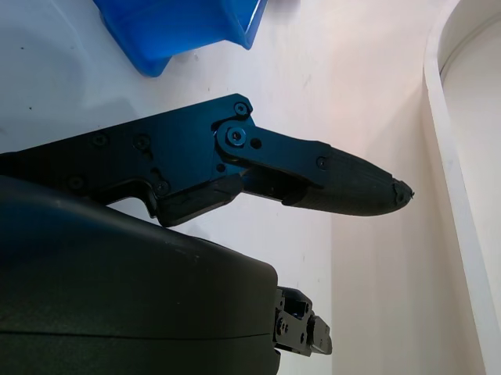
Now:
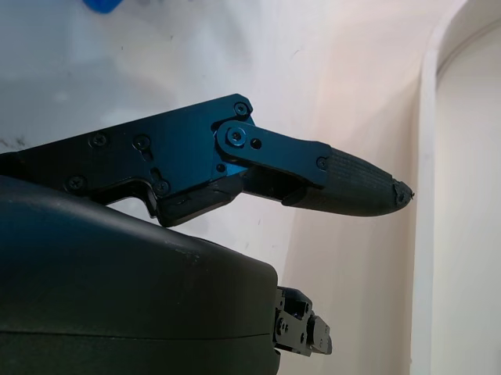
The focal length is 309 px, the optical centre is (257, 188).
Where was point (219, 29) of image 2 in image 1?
[242, 73]
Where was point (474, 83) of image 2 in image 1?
[477, 83]
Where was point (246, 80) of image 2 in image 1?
[269, 115]
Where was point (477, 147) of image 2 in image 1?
[495, 144]
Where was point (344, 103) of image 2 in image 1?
[353, 121]
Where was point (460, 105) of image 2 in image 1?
[467, 106]
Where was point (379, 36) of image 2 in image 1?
[374, 53]
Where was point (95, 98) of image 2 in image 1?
hidden
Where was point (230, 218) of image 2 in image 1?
[276, 254]
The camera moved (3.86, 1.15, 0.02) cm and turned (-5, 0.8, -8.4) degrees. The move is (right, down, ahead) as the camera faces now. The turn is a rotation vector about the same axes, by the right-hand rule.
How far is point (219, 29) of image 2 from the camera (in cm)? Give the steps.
Match in image 1: (242, 73)
Lens distortion: small
Without the rotation = (242, 73) rotated by (5, -0.8, 8.4) degrees = (257, 40)
Disparity in x = 257 - 219 = 38 px
Pixels from centre = 257 - 257 = 0 px
Depth = (focal length · move right - pixels from centre · move ahead) / disparity = (309 · 3.86 - 0 · 0.02) / 38 = (1192.74 - 0) / 38 = 1192.74 / 38 = 31.4 cm
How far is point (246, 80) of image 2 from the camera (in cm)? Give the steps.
Match in image 1: (269, 115)
Lens distortion: small
Without the rotation = (269, 115) rotated by (5, -0.8, 8.4) degrees = (278, 88)
Disparity in x = 278 - 246 = 32 px
Pixels from centre = 278 - 257 = 21 px
Depth = (focal length · move right - pixels from centre · move ahead) / disparity = (309 · 3.86 - 21 · 0.02) / 32 = (1192.74 - 0.42) / 32 = 1192.32 / 32 = 37.3 cm
